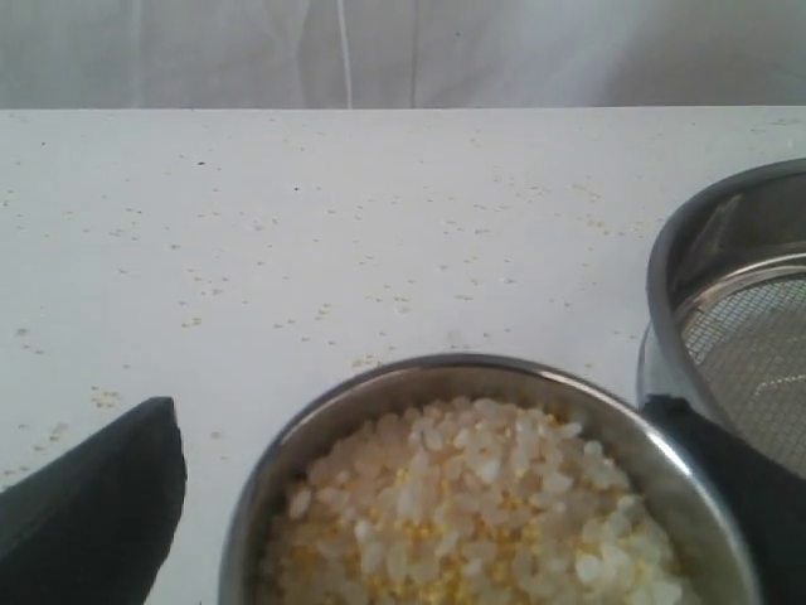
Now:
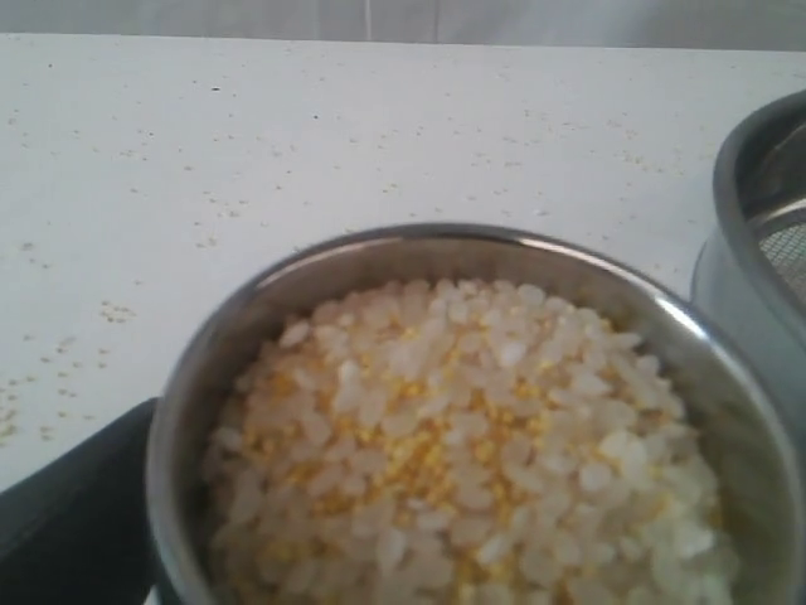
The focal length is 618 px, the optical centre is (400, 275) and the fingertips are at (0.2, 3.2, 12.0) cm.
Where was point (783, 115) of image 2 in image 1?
[707, 204]
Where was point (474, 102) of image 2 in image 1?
[447, 169]
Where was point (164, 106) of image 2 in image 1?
[152, 182]
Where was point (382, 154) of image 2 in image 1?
[359, 226]
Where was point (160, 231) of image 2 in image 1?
[147, 312]
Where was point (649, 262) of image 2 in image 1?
[608, 329]
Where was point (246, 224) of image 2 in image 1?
[229, 304]
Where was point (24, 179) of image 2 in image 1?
[18, 262]
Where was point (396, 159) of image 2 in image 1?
[372, 230]
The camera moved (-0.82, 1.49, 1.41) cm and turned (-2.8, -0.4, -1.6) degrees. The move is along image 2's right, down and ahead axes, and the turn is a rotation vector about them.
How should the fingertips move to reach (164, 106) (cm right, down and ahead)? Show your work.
Match in image 1: (152, 182)
Lens distortion: small
Corrected for the turn = (152, 182) rotated by (2.8, 0.4, 1.6) degrees = (158, 144)
Disparity in y = 144 - 106 = 38 px
Pixels from centre = 144 - 275 = -131 px
Depth = (focal length * move down - pixels from centre * move ahead) / disparity = (618 * 1.49 - (-131) * 1.41) / 38 = (920.82 - (-184.71)) / 38 = 1105.53 / 38 = 29.1 cm
Right of the camera = (x - centre x) * depth / focal length = (164 - 400) * 29.1 / 618 = -11.1 cm
Down from the camera = (y - centre y) * depth / focal length = (106 - 275) * 29.1 / 618 = -8.0 cm
From the fingertips = (right, down, depth) - fingertips = (-11.1, -8.0, 29.1) - (0.2, 3.2, 12.0) = (-11.3, -11.2, 17.1) cm
Would the fingertips close on that exact spot? no
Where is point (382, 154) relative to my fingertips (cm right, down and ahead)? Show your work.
Match in image 1: (359, 226)
Lens distortion: small
Corrected for the turn = (359, 226) rotated by (2.8, 0.4, 1.6) degrees = (365, 194)
Disparity in y = 194 - 154 = 40 px
Pixels from centre = 194 - 275 = -81 px
Depth = (focal length * move down - pixels from centre * move ahead) / disparity = (618 * 1.49 - (-81) * 1.41) / 40 = (920.82 - (-114.21)) / 40 = 1035.03 / 40 = 25.9 cm
Right of the camera = (x - centre x) * depth / focal length = (382 - 400) * 25.9 / 618 = -0.8 cm
Down from the camera = (y - centre y) * depth / focal length = (154 - 275) * 25.9 / 618 = -5.1 cm
From the fingertips = (right, down, depth) - fingertips = (-0.8, -5.1, 25.9) - (0.2, 3.2, 12.0) = (-1.0, -8.3, 13.9) cm
Would the fingertips close on that exact spot? no
